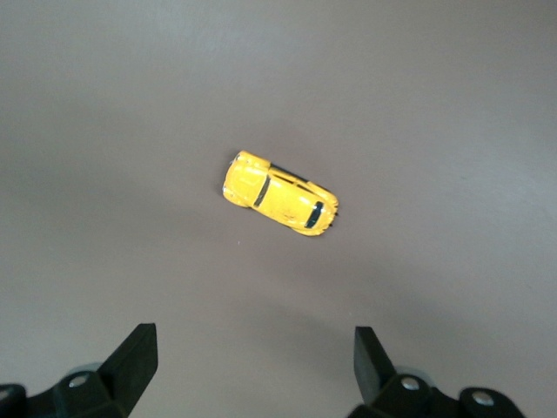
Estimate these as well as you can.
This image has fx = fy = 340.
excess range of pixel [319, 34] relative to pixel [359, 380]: 154 millimetres
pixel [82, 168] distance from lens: 325 millimetres
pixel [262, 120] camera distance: 309 millimetres
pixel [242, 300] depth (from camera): 343 millimetres
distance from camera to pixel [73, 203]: 333 millimetres
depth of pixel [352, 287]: 335 millimetres
